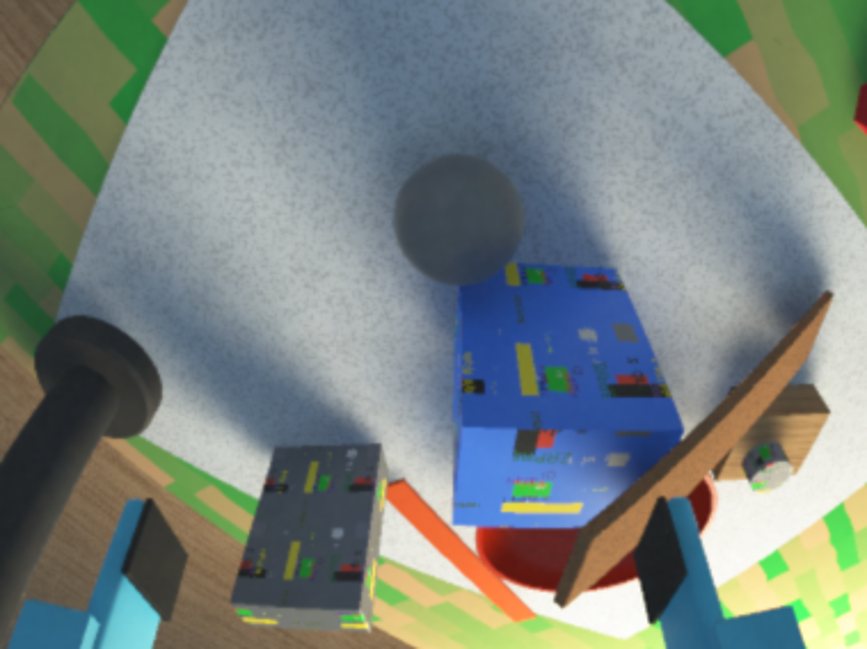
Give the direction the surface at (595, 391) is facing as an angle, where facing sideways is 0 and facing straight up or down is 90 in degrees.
0 degrees

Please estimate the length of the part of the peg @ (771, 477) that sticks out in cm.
1.8 centimeters

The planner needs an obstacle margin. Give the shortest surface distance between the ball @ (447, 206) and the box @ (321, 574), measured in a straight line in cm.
14.5 centimeters

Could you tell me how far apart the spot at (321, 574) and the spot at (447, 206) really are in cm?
20.2 centimeters

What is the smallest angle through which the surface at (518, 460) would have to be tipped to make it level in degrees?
0 degrees

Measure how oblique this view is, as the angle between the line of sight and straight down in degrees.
35 degrees

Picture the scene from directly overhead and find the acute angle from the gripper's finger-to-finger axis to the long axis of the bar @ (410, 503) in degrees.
62 degrees

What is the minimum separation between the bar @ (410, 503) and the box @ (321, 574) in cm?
1.1 centimeters

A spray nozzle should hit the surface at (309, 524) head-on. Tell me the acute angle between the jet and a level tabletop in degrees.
0 degrees

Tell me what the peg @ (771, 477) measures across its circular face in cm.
3.0 centimeters

